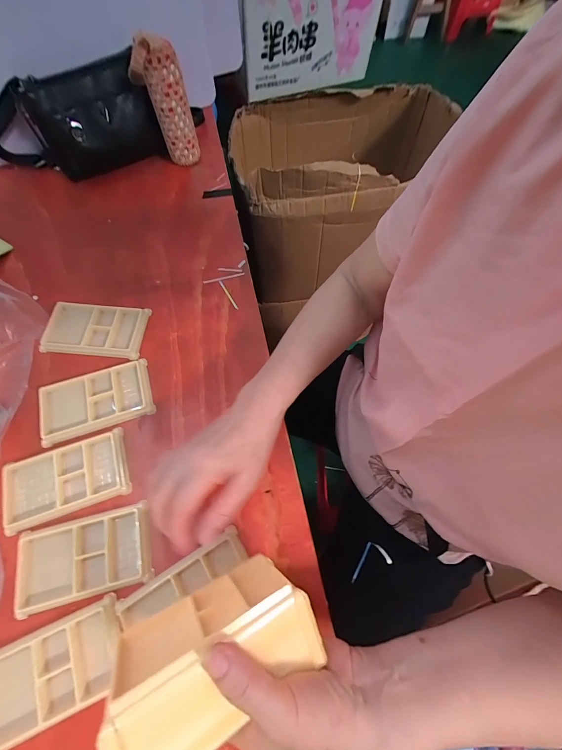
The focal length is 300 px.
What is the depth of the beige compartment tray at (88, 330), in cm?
43.0
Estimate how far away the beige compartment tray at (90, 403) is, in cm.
39.4
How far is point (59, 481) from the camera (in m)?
0.350
